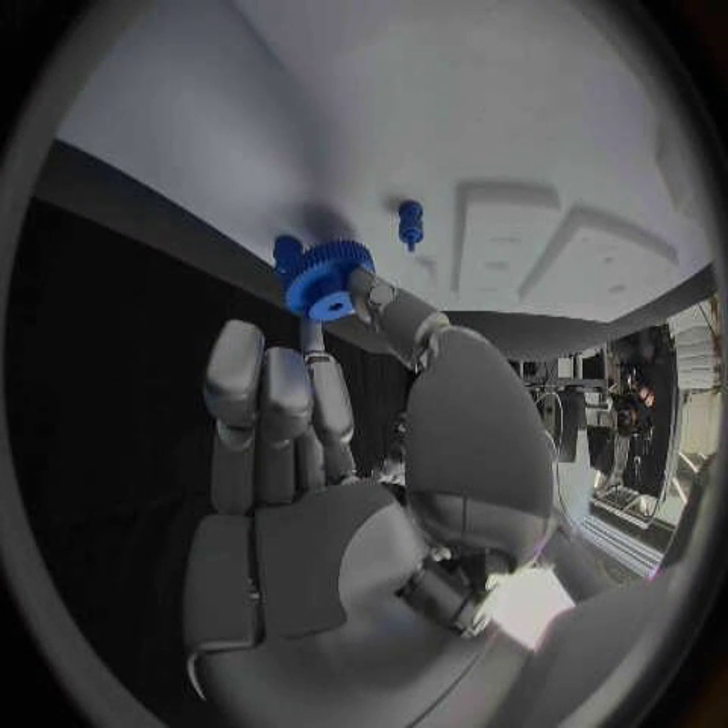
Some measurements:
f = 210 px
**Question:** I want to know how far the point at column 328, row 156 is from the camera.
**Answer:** 7.5 cm

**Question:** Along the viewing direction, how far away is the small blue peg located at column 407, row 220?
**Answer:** 9.7 cm

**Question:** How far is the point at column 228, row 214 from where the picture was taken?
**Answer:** 10.8 cm

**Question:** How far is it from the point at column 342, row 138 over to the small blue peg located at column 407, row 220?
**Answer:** 4.7 cm

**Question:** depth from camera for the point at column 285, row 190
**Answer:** 9.4 cm

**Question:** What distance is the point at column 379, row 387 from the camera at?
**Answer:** 189.0 cm

